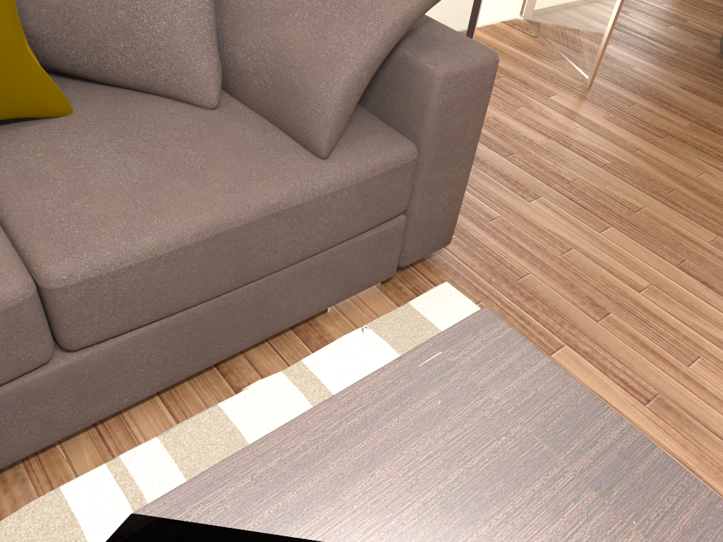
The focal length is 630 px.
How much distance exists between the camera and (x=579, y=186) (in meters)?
2.69

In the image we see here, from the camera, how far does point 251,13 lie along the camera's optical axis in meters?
1.61

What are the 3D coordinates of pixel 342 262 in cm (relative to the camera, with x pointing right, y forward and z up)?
(-5, 181, 2)

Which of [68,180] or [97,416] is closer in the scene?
[68,180]

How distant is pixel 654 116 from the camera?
328 cm

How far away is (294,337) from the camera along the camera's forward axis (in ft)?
6.16

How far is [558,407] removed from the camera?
1085mm

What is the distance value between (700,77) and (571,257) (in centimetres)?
222

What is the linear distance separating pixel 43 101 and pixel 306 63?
0.65 metres

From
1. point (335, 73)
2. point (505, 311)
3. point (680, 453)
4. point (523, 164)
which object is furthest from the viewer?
point (523, 164)

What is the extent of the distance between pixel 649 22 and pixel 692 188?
2.21 m

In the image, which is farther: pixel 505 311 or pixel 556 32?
pixel 556 32

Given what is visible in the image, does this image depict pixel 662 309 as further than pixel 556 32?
No

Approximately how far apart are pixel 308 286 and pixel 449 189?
0.55 meters

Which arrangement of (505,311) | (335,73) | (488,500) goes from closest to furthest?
(488,500)
(335,73)
(505,311)

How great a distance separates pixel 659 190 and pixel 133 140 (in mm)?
2215

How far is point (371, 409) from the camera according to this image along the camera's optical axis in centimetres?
104

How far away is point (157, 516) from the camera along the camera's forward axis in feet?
3.01

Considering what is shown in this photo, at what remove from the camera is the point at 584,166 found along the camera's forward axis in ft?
9.25

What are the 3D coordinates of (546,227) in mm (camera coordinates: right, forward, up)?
(722, 2439, 169)

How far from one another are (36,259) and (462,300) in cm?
129

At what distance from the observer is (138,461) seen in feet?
5.00

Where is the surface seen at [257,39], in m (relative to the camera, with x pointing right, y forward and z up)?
(-0.27, 1.60, 0.59)
